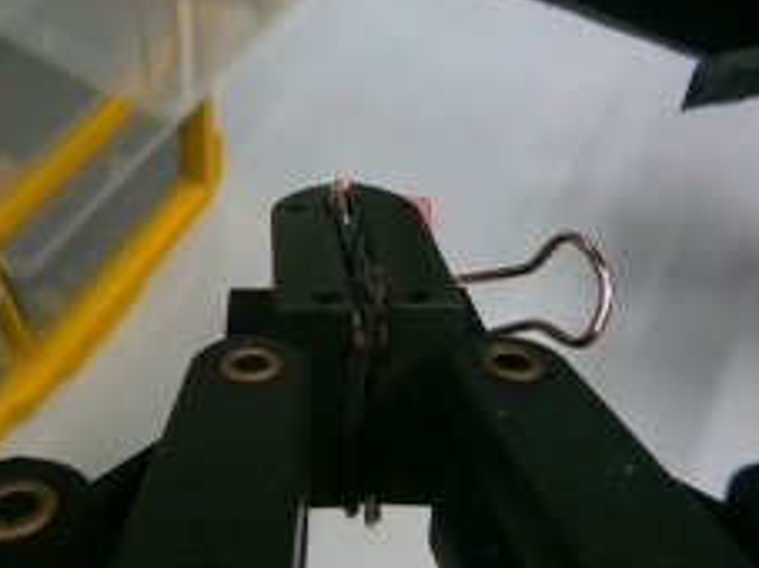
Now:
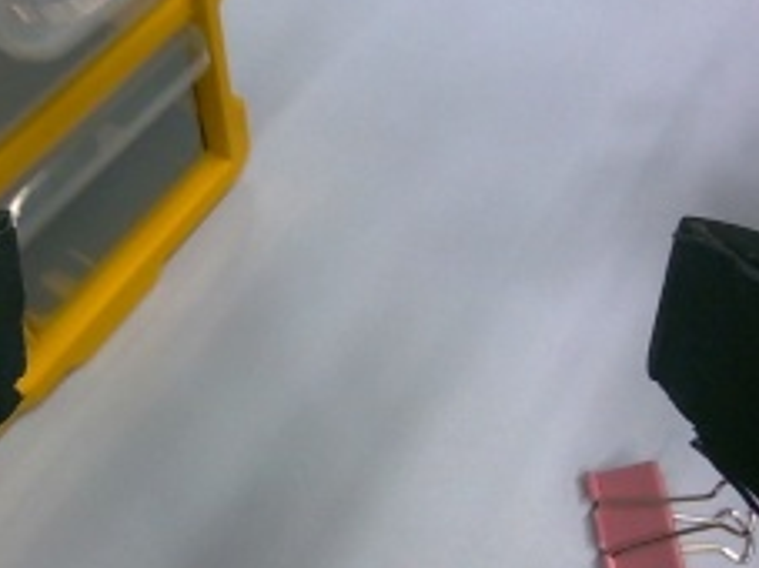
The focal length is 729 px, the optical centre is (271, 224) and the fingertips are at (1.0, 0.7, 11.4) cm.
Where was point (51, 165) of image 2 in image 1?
[68, 191]
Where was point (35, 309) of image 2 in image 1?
[34, 324]
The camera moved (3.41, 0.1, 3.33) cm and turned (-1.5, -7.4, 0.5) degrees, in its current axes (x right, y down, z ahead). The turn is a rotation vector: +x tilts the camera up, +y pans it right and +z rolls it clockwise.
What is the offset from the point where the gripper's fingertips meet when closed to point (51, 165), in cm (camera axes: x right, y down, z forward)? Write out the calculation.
Match in image 1: (68, 191)
Lens distortion: small
Without the rotation = (68, 191) rotated by (1.5, 7.4, -0.5) degrees = (166, 174)
Parallax in x = 166 − 51 = 115 px
Pixels from centre = 166 − 271 = -105 px
Depth = (focal length × move right − pixels from centre × move ahead) ÷ parallax = (729 × 3.41 − (-105) × 3.33) ÷ 115 = (2485.89 − (-349.65)) ÷ 115 = 2835.54 ÷ 115 = 24.7 cm
Right of the camera = (x − centre x) × depth ÷ focal length = (51 − 271) × 24.7 ÷ 729 = -7.5 cm
Down from the camera = (y − centre y) × depth ÷ focal length = (165 − 224) × 24.7 ÷ 729 = -2.0 cm
Offset = (right, down, depth) − fingertips = (-7.5, -2.0, 24.7) − (1.0, 0.7, 11.4) = (-8.5, -2.7, 13.3) cm
Between the fingers? no
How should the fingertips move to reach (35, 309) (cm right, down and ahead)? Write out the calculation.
Match in image 1: (34, 324)
Lens distortion: small
Without the rotation = (34, 324) rotated by (1.5, 7.4, -0.5) degrees = (136, 303)
Parallax in x = 136 − 35 = 101 px
Pixels from centre = 136 − 271 = -135 px
Depth = (focal length × move right − pixels from centre × move ahead) ÷ parallax = (729 × 3.41 − (-135) × 3.33) ÷ 101 = (2485.89 − (-449.55)) ÷ 101 = 2935.44 ÷ 101 = 29.1 cm
Right of the camera = (x − centre x) × depth ÷ focal length = (35 − 271) × 29.1 ÷ 729 = -9.4 cm
Down from the camera = (y − centre y) × depth ÷ focal length = (309 − 224) × 29.1 ÷ 729 = 3.4 cm
Offset = (right, down, depth) − fingertips = (-9.4, 3.4, 29.1) − (1.0, 0.7, 11.4) = (-10.4, 2.7, 17.7) cm
Between the fingers? no
